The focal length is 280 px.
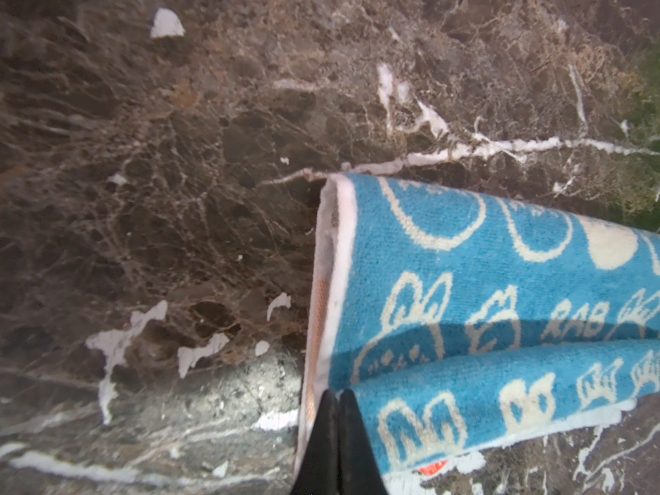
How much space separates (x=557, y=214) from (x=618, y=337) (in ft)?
0.359

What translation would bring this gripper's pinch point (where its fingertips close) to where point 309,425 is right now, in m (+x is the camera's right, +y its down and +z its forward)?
(-0.010, 0.021, 0.026)

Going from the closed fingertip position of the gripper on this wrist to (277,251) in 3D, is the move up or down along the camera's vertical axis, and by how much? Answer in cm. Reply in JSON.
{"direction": "up", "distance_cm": 4.9}

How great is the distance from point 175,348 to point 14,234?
0.060 metres

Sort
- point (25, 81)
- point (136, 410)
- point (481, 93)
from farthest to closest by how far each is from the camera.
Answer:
point (481, 93) > point (136, 410) > point (25, 81)

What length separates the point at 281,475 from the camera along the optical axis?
12.9 cm

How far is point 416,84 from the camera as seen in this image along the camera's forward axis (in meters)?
0.128

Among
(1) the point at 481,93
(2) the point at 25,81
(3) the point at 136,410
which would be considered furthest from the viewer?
(1) the point at 481,93

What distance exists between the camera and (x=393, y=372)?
10.7 centimetres

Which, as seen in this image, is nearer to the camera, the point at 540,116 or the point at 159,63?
the point at 159,63

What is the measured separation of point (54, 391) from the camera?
98 mm

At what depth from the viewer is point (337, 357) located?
0.344 feet

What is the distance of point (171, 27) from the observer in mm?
96

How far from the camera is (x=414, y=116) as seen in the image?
129mm

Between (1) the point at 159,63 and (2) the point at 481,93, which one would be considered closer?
(1) the point at 159,63

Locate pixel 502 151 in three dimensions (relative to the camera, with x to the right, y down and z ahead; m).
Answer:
(0.094, -0.049, 0.148)

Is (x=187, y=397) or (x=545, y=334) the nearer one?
(x=187, y=397)

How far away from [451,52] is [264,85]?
91 millimetres

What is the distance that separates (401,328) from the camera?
0.113 metres

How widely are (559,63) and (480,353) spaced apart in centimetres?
15.8

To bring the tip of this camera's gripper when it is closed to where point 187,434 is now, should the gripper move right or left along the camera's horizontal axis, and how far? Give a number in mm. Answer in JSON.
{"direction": "left", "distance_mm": 59}

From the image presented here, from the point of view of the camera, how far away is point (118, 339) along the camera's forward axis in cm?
10.2

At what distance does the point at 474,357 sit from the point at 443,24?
0.143m

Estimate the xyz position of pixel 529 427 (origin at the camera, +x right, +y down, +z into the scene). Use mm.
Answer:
(96, 81, 131)

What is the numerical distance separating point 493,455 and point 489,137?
0.181 meters

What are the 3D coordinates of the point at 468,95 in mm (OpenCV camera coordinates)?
(70, -71, 137)

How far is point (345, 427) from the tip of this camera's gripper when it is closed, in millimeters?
20
